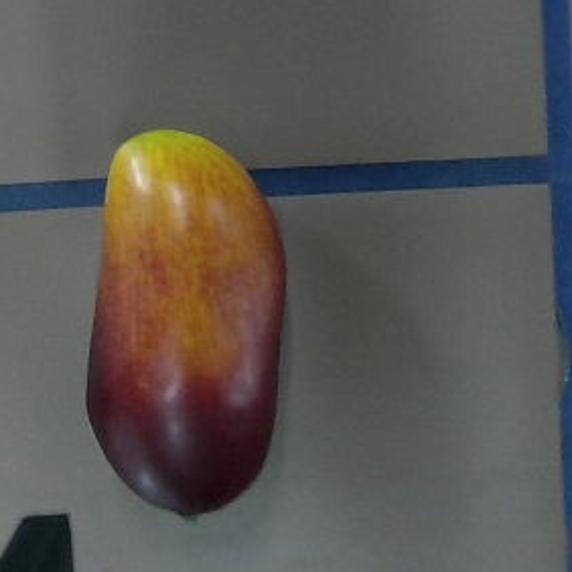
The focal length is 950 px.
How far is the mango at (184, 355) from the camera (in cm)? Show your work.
True span: about 12.6 cm
Opposite edges: (172, 509), (201, 139)
Apparent span = sqrt((201 - 172)^2 + (509 - 139)^2) = 371 px
Distance = focal length * true span / apparent span = 950 * 12.6 / 371 = 32.3 cm
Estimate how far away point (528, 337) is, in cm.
37.5
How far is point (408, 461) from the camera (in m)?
0.379
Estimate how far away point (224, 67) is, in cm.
36.4
